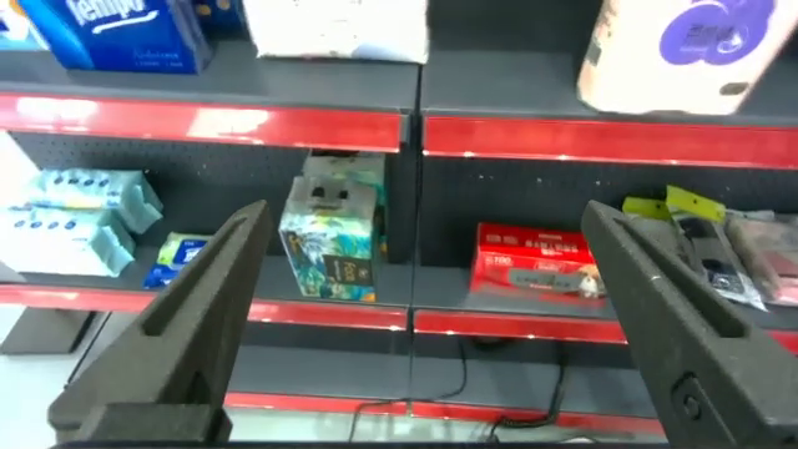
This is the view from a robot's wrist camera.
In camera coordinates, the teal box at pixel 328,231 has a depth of 58.5 centimeters.
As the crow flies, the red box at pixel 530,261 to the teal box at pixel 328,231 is 32.9 centimeters.
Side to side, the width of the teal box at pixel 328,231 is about 13.9 centimeters.
